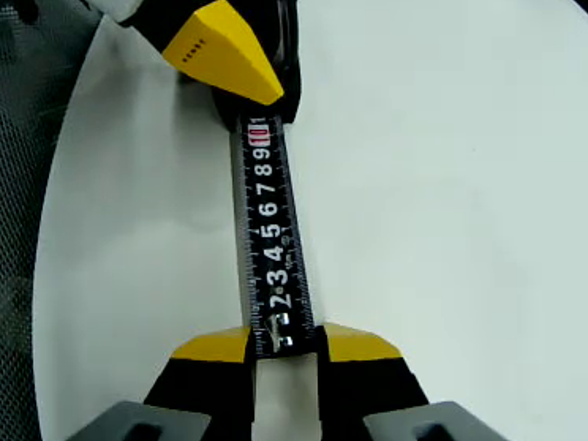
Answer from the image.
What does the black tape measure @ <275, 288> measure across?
approx. 23 mm
